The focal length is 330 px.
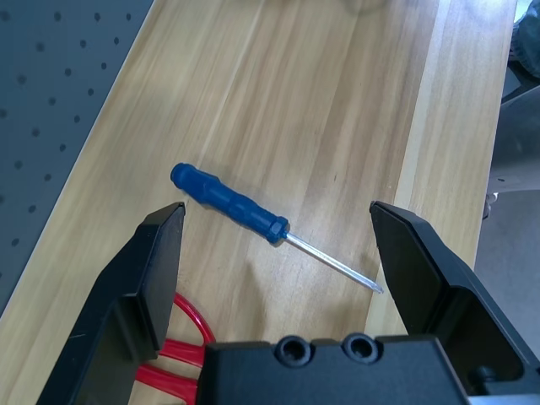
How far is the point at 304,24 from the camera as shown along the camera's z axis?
26.8 cm

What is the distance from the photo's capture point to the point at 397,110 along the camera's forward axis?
0.784 ft

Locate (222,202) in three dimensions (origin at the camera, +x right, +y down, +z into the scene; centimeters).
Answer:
(-3.1, -0.1, 21.8)

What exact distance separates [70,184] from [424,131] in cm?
26.1

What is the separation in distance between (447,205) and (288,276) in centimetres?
11.5

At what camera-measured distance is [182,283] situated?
0.223m

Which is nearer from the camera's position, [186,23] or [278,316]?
[278,316]

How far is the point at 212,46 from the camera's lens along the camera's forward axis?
0.891 ft

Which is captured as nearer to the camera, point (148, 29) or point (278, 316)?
point (278, 316)

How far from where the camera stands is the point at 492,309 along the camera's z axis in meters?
0.074

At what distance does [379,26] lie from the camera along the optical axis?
0.260 m

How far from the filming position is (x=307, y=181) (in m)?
0.232

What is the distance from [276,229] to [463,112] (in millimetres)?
159

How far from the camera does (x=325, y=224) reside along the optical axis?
22.3 cm

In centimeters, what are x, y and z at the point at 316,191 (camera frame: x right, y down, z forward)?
(3.3, -0.9, 22.9)

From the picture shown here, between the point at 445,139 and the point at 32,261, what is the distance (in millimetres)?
304

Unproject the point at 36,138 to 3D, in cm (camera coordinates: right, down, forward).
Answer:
(-15.2, -4.3, 21.5)

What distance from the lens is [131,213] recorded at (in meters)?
0.239

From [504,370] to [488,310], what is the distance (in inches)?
0.48

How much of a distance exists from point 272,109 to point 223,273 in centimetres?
12.5
